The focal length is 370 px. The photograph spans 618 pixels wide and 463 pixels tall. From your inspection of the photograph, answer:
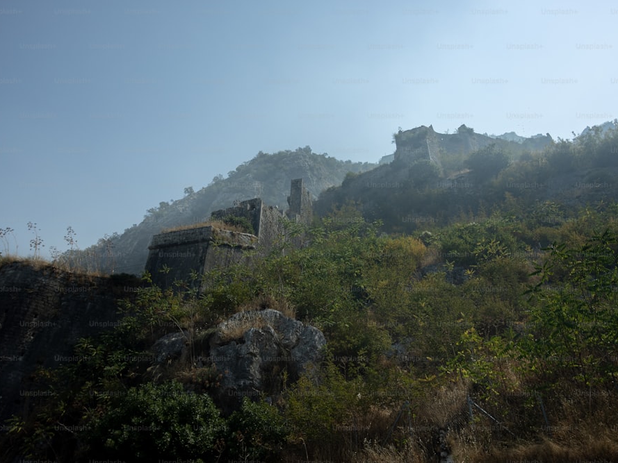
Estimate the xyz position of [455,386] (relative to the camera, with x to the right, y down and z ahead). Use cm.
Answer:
(249, 265, 631)

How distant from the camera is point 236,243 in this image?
12354mm

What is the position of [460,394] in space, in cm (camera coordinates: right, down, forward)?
(246, 265, 603)

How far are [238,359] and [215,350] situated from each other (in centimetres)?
60

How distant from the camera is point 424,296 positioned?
901 cm

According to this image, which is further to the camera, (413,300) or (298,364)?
(413,300)

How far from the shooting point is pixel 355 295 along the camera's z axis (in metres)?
10.8

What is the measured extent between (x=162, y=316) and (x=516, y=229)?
1372 cm

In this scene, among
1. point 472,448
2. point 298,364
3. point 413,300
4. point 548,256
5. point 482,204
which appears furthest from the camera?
point 482,204

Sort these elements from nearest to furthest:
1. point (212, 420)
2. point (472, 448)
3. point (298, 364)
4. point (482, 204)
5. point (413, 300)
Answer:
point (472, 448), point (212, 420), point (298, 364), point (413, 300), point (482, 204)

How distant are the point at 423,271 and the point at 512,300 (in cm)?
397

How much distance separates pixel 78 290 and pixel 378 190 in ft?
77.1

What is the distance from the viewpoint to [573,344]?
482 cm

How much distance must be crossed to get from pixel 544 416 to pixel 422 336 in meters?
2.87

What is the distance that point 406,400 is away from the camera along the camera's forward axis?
18.8 ft

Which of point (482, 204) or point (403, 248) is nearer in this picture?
point (403, 248)

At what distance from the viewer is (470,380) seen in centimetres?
633

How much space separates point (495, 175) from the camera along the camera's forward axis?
1034 inches

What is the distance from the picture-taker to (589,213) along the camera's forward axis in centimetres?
1412

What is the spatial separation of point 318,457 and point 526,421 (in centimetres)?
294

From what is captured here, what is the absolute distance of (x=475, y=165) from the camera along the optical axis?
28038 mm

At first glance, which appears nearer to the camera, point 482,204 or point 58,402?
point 58,402

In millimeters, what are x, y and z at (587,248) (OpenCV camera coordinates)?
(3690, 222, 4881)
